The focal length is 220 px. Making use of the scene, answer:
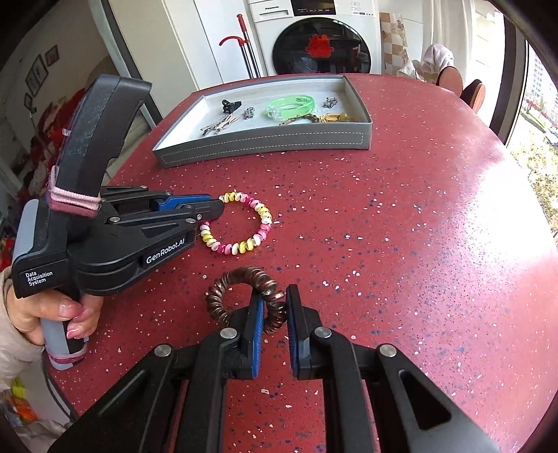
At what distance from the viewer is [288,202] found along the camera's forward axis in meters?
0.198

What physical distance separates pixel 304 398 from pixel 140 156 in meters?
0.464

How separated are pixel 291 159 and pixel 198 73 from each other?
2.971 feet

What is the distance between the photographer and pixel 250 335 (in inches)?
2.90

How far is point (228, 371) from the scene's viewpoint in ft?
0.203

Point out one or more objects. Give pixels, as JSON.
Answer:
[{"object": "brown coil hair tie", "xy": [241, 278]}]

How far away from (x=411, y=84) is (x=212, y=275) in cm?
57.6

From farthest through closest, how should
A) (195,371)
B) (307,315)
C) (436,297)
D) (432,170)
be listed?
(432,170) → (436,297) → (307,315) → (195,371)

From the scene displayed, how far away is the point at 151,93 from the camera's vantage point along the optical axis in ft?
2.449

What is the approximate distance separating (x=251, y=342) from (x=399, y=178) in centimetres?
20.9

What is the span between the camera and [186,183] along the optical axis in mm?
251

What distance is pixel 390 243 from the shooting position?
0.156m

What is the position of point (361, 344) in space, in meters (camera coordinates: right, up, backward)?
(0.059, -0.071, -0.122)

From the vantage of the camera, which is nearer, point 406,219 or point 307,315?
point 307,315

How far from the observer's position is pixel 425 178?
183 millimetres

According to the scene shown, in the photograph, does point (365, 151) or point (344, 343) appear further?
point (365, 151)

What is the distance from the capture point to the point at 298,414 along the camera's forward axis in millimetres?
104

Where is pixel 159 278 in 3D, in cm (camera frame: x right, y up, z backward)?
(-10.8, -3.9, -18.1)
